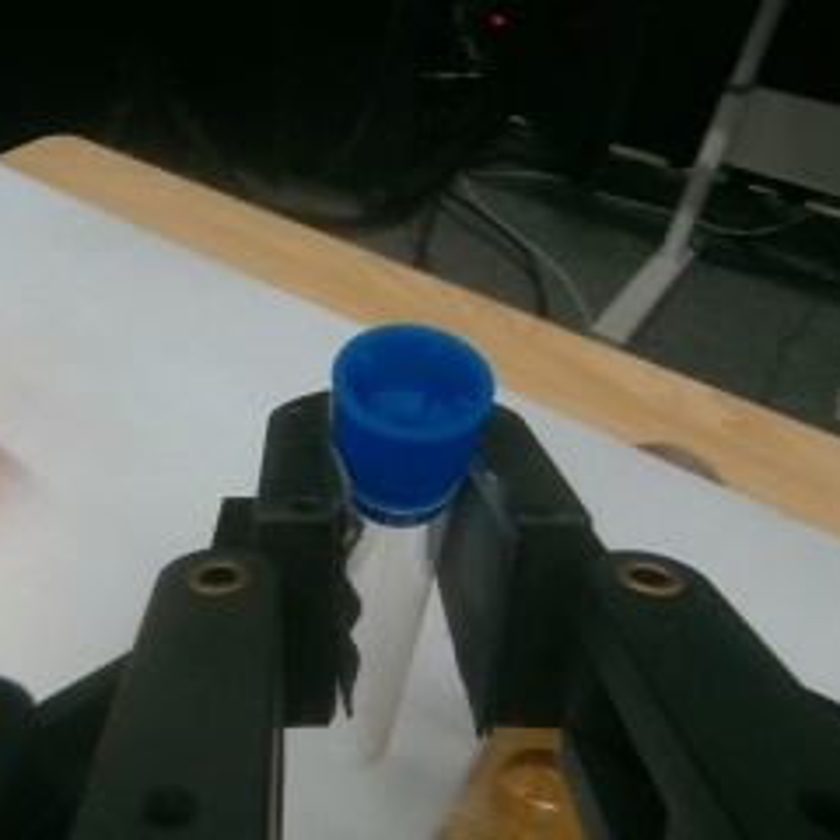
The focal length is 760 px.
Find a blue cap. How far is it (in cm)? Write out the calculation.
Location: (414, 379)
Opposite edges: (334, 421), (481, 421)
Size in the image = 481 − 334 = 147 px
Real size ≈ 1.3 cm
Distance from the camera = focal length × real size ÷ size in the image = 760 × 1.3 ÷ 147 = 6.7 cm
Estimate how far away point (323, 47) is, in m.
1.39
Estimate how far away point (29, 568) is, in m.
0.30
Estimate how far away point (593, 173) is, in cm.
158.8
